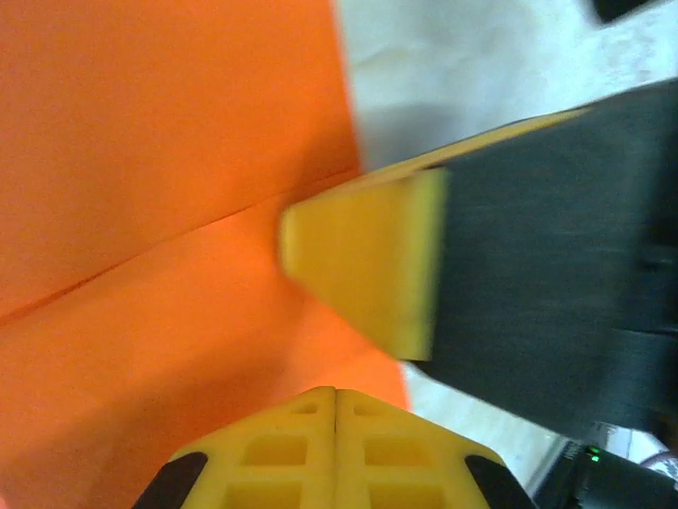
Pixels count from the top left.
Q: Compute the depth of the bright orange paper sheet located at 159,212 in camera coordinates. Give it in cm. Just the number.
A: 7.5
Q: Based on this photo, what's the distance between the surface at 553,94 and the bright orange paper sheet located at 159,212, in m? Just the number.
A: 0.196
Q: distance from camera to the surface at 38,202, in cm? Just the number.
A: 6.2
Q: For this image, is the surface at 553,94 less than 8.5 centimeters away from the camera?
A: No
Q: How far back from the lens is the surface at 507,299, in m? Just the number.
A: 0.067
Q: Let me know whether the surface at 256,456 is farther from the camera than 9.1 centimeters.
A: No
